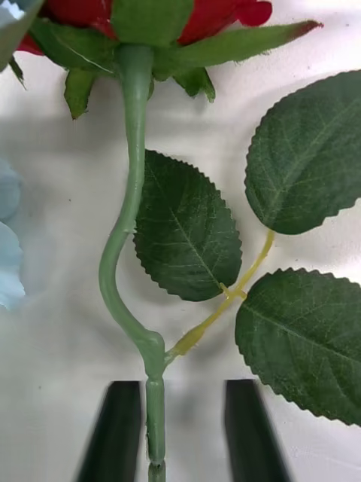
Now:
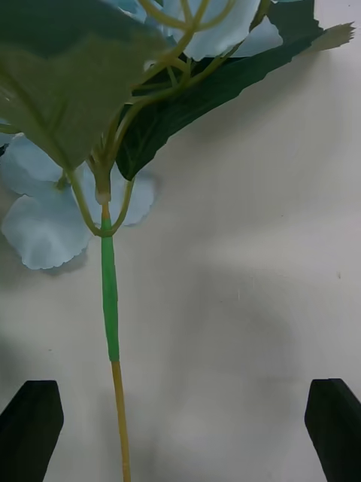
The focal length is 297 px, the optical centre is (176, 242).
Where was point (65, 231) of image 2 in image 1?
out of view
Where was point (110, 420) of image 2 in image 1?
out of view
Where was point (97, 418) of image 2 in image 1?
out of view
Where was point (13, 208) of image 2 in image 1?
out of view
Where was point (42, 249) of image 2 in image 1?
out of view
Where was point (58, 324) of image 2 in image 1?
out of view
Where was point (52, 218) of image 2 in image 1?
out of view
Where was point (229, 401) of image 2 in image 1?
out of view
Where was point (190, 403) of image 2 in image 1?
out of view
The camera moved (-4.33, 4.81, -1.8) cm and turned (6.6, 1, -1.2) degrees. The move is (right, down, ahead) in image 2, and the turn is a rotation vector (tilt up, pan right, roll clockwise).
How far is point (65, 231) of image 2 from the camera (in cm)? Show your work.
In image 1: out of view, so can't triangulate
Estimated depth ≈ 13.8 cm
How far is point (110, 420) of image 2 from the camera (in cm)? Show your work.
In image 1: out of view, so can't triangulate
Estimated depth ≈ 12.7 cm
